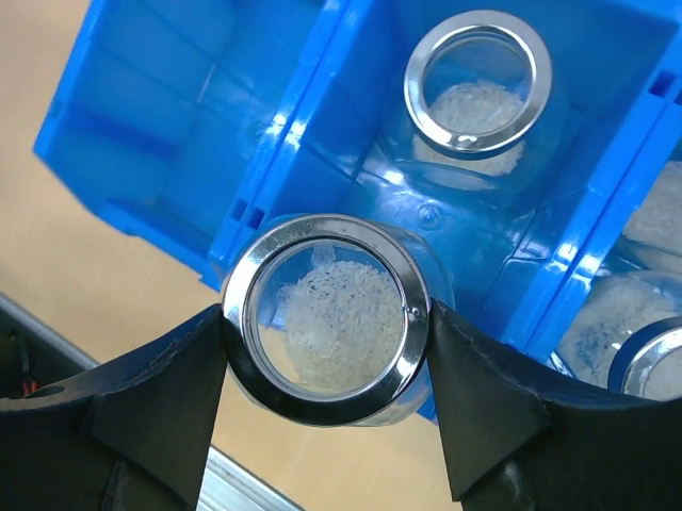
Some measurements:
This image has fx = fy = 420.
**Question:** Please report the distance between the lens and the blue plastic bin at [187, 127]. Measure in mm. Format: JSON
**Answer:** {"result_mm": 351}

